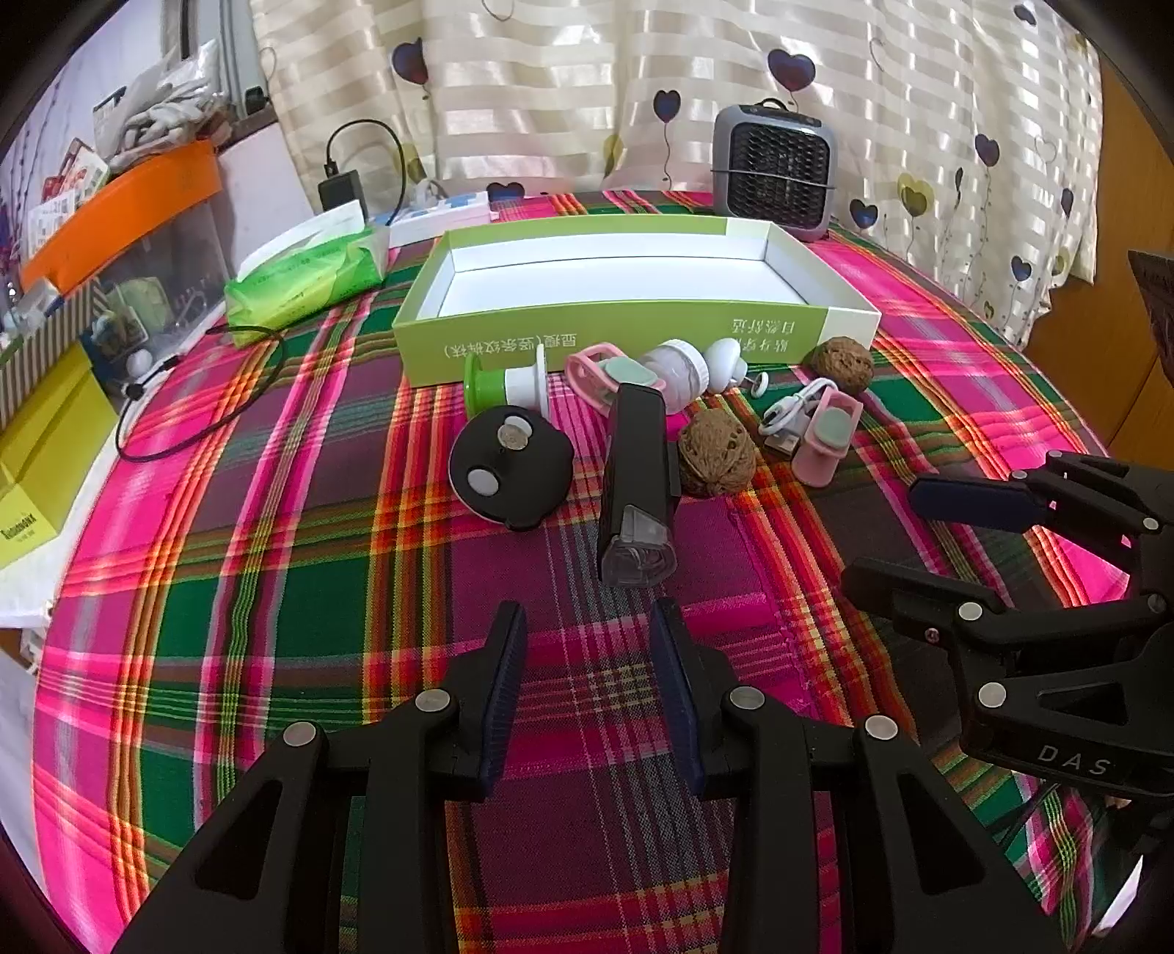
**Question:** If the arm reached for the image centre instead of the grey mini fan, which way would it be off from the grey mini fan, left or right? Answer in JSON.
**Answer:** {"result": "left"}

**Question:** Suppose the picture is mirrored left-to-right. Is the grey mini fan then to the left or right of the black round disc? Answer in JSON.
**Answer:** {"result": "left"}

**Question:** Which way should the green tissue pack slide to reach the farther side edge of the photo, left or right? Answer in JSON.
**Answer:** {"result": "right"}

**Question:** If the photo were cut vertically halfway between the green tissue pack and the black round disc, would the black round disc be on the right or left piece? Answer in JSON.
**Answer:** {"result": "right"}

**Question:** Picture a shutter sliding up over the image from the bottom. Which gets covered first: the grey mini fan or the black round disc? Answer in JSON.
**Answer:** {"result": "the black round disc"}

